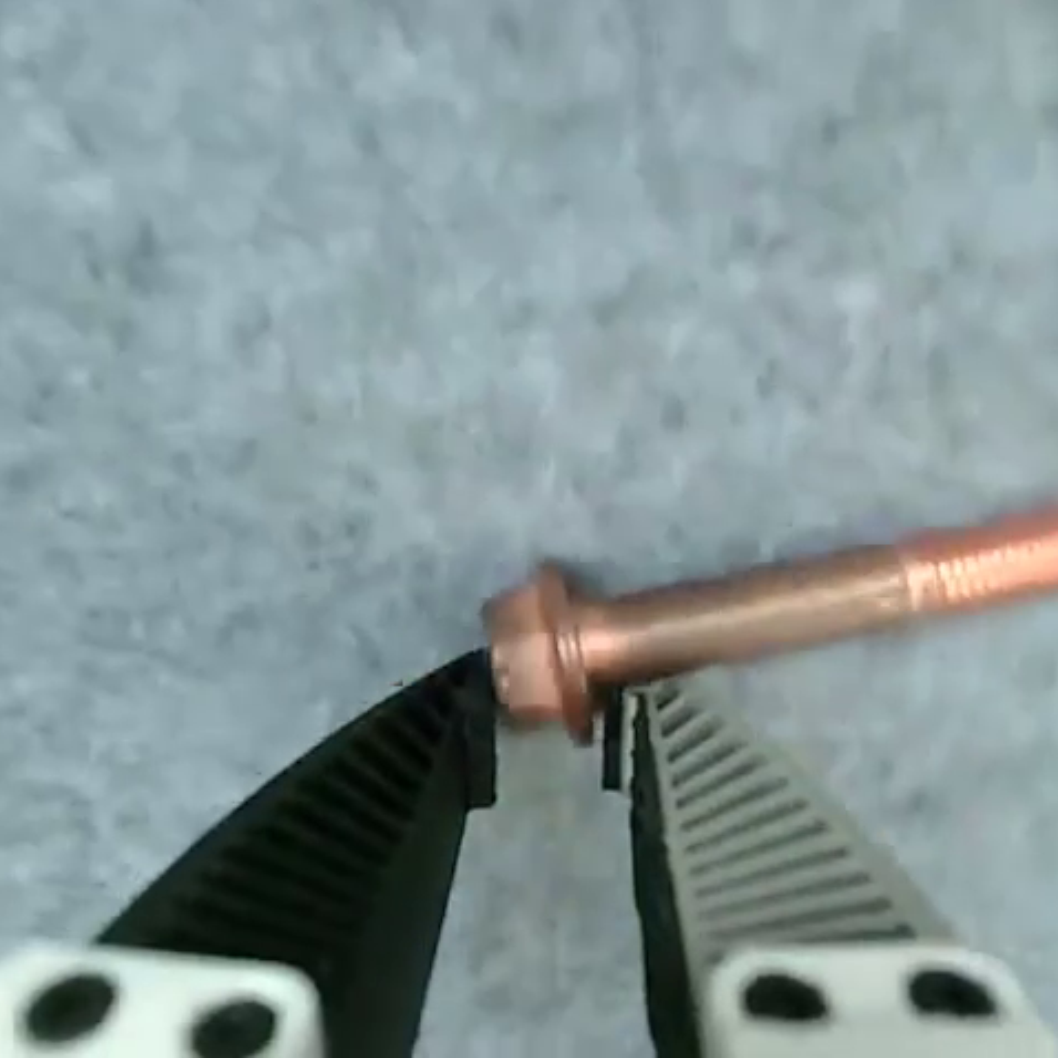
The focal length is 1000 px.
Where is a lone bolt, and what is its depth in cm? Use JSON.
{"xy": [811, 596], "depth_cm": 11.5}
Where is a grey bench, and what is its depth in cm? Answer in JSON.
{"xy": [169, 262], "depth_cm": 9.6}
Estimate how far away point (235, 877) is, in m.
0.09
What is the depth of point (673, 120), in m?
0.09
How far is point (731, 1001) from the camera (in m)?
0.07
